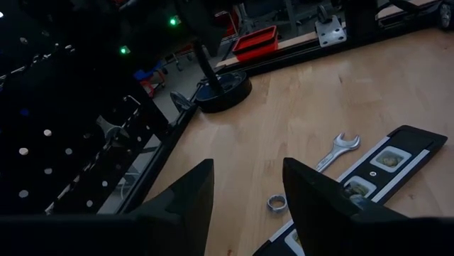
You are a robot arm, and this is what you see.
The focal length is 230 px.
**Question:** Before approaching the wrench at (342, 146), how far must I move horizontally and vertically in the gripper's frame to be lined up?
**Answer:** 12.9 cm to the right, 5.8 cm down

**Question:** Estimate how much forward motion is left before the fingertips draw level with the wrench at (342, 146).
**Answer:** About 15.9 cm

